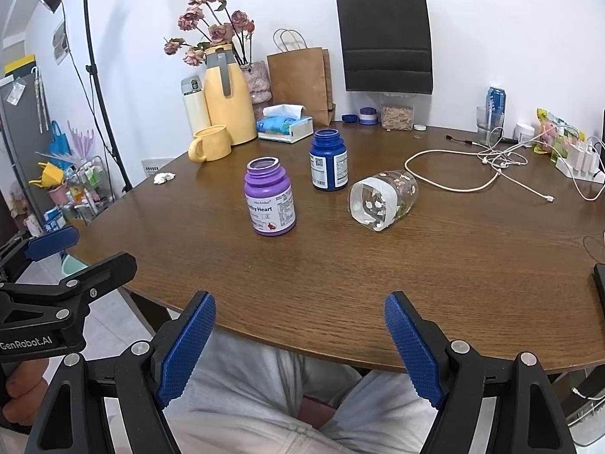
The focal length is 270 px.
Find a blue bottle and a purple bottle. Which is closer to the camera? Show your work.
Blue bottle: pixel (328, 159), depth: about 42.1 cm
Purple bottle: pixel (269, 197), depth: about 33.7 cm
Compare the depths: 33.7 < 42.1
Closer to the camera: purple bottle
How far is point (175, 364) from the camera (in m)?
0.070
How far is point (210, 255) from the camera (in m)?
0.354
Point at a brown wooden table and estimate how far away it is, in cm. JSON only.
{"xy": [434, 275], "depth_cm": 27.8}
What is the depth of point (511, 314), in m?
0.208
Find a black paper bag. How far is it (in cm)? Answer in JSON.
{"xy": [384, 38], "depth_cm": 56.2}
